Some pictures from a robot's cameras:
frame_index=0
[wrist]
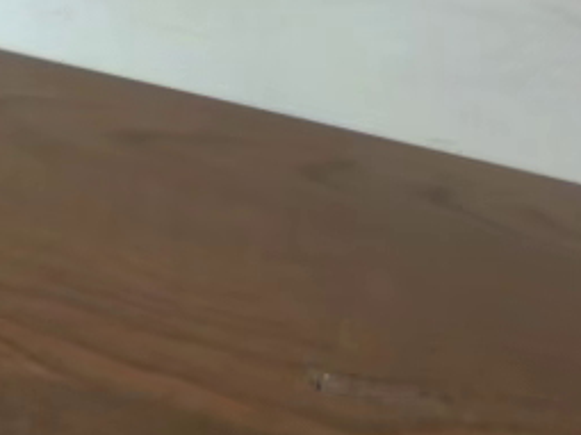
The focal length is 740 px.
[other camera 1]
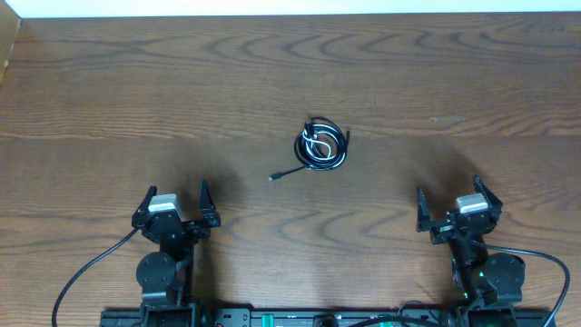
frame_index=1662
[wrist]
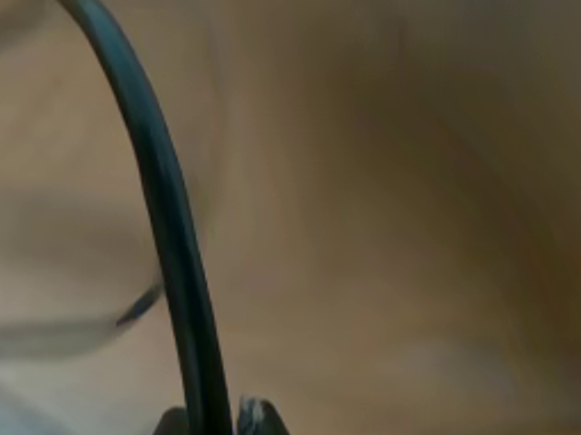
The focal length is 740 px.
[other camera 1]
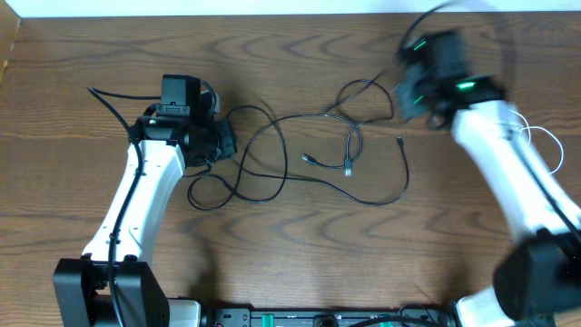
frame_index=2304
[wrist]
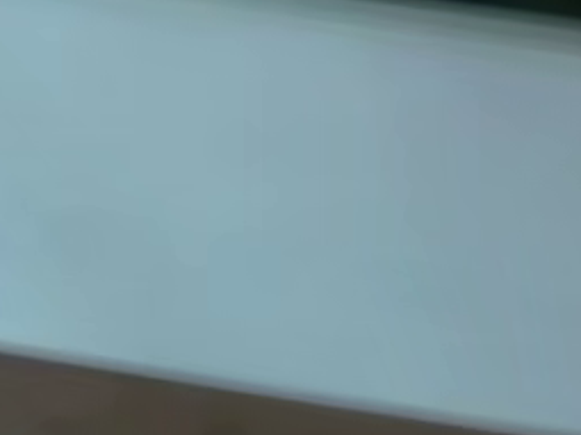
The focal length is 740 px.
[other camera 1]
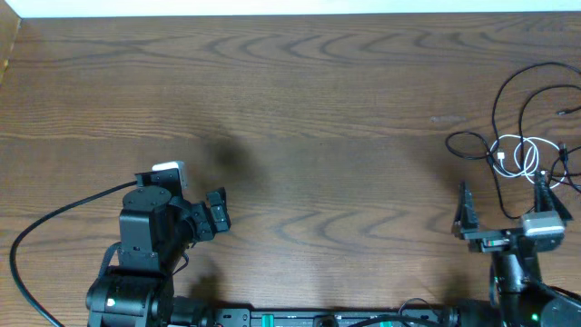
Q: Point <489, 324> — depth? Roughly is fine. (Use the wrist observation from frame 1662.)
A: 296 millimetres.
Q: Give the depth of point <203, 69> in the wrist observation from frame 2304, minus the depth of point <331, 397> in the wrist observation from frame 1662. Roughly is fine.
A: 348 millimetres.
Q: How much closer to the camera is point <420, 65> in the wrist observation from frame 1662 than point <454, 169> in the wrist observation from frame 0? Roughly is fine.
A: 301 millimetres.
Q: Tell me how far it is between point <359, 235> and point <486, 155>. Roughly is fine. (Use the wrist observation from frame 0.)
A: 194 millimetres.
